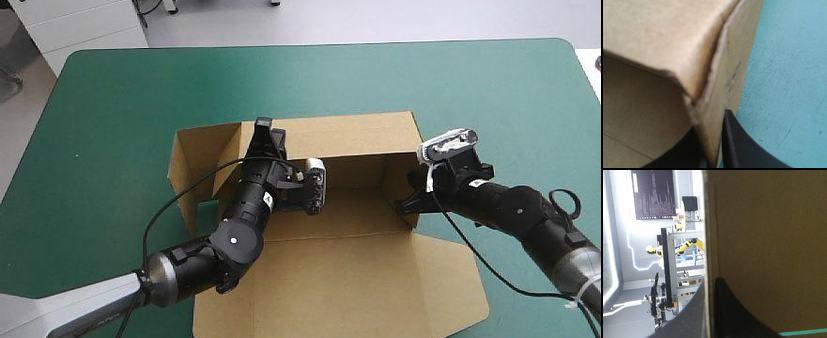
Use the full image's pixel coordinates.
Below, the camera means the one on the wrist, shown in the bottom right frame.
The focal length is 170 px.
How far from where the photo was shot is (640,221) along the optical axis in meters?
4.932

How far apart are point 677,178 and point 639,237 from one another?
202.4 centimetres

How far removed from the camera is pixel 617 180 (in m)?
4.714

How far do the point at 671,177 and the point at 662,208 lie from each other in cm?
93.2

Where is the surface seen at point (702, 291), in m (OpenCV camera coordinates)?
(-0.006, 0.025, 0.095)

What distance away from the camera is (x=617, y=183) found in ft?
15.485

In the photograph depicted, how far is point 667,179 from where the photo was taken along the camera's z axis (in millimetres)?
5050

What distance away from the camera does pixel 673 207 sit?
16.956 feet

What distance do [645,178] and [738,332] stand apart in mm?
5534

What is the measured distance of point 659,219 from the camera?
507.7cm

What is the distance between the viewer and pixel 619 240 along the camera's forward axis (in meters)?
4.837

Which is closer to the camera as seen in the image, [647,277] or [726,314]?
[726,314]

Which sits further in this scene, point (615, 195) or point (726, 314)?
point (615, 195)

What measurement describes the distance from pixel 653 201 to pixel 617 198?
91.0cm

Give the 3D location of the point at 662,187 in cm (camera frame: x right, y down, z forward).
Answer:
(-147.3, -167.9, 503.3)

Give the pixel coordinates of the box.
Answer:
(767, 240)

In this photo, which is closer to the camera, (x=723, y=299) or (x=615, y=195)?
(x=723, y=299)

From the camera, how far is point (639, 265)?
5018 millimetres
